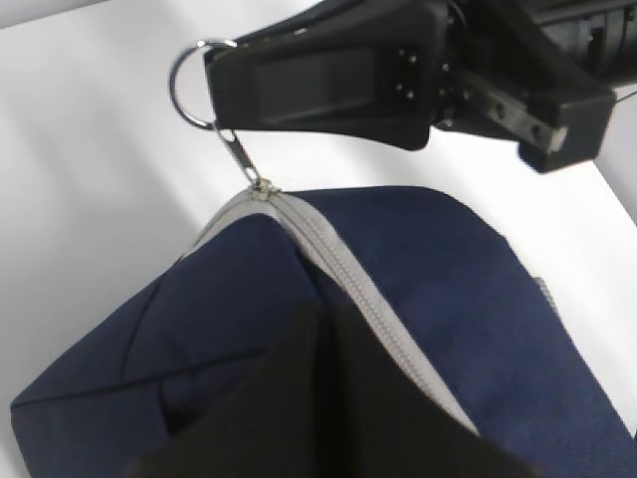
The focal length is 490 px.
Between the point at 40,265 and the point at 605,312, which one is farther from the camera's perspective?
the point at 605,312

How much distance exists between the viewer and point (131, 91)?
35.4 cm

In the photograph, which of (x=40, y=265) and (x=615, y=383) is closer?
(x=40, y=265)

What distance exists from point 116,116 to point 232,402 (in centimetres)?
31.4

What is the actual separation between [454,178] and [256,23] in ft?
0.791

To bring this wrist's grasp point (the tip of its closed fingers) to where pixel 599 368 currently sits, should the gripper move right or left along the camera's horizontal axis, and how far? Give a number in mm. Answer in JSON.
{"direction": "right", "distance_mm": 290}

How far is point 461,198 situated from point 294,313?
0.412 m

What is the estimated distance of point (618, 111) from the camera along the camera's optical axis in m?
0.608

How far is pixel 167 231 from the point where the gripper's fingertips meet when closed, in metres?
0.239

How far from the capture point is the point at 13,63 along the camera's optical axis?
1.049ft

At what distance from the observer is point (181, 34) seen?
0.390 m

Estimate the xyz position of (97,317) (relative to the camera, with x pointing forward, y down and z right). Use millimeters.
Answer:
(296, 57, -133)

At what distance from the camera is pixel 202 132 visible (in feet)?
1.217

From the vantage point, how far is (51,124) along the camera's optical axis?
1.046 feet

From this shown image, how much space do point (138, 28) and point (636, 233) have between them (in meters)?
0.630

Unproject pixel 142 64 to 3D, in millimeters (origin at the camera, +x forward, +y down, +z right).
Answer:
(365, -117, -130)

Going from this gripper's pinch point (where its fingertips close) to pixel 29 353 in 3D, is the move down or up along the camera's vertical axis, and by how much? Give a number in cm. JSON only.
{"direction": "down", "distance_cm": 4.1}

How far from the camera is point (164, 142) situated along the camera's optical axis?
353mm

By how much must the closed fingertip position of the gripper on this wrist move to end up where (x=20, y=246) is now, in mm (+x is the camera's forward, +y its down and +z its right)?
(167, -18, -176)

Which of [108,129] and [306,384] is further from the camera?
[108,129]

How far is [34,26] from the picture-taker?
1.097ft

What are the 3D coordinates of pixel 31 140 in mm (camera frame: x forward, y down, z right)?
(310, -51, -180)

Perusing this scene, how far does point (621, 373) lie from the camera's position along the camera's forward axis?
0.529 metres

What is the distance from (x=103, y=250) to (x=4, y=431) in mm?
109

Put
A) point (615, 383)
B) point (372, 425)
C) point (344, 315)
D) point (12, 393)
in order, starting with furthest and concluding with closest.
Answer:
point (615, 383) > point (12, 393) > point (344, 315) > point (372, 425)

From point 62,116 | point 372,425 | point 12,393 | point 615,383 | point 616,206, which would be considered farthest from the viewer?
point 616,206

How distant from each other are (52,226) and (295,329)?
0.254m
